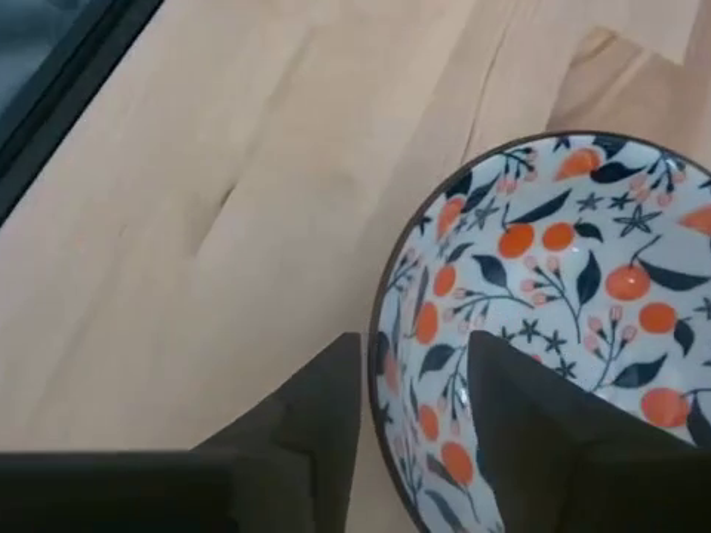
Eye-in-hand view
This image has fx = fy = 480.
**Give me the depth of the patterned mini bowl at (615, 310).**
Approx. 14.7 centimeters.

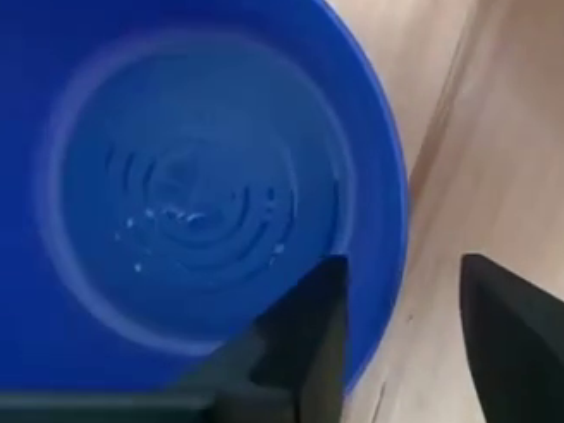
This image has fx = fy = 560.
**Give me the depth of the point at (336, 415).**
Approx. 8.9 centimeters.

